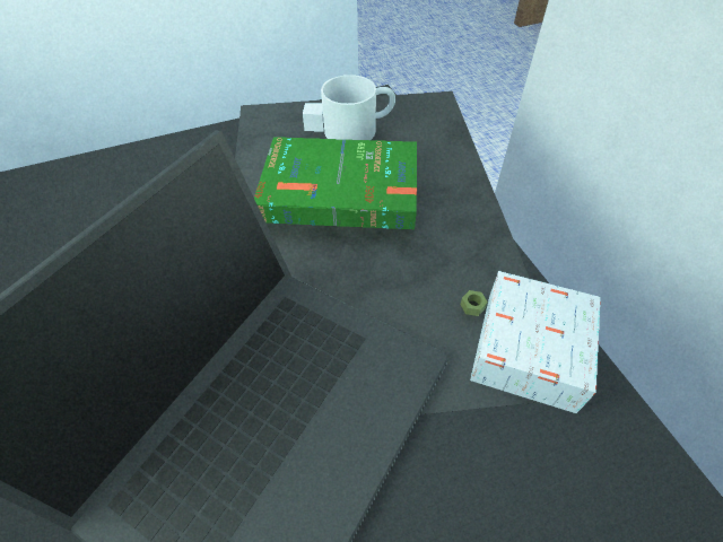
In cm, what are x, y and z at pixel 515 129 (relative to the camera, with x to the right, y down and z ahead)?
(36.1, -33.2, 108.4)

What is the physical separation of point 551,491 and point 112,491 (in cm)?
40.1

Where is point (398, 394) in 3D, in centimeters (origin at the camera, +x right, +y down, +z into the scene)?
(3.8, 12.6, 47.2)

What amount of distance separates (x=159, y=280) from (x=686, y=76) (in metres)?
0.761

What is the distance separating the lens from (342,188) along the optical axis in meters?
0.636

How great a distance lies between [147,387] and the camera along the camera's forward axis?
0.433m

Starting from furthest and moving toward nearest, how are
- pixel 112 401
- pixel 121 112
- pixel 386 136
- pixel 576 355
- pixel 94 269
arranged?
pixel 121 112, pixel 386 136, pixel 576 355, pixel 112 401, pixel 94 269

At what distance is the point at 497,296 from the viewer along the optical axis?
1.629 ft

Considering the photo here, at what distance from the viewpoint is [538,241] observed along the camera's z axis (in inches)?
44.52

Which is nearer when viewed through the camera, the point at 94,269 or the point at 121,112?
the point at 94,269

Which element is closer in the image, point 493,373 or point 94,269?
point 94,269

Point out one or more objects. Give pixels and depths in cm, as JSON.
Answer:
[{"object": "laptop", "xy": [198, 377], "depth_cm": 48.2}, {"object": "box", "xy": [539, 342], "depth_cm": 46.1}, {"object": "nut", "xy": [470, 307], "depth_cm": 53.5}, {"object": "mug", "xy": [355, 114], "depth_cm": 70.4}]

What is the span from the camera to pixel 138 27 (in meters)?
0.810

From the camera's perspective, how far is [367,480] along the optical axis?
422 millimetres

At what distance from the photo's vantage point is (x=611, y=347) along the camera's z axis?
996mm

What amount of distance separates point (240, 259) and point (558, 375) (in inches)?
13.39

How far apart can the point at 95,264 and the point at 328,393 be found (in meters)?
0.245

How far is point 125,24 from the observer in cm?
79.9
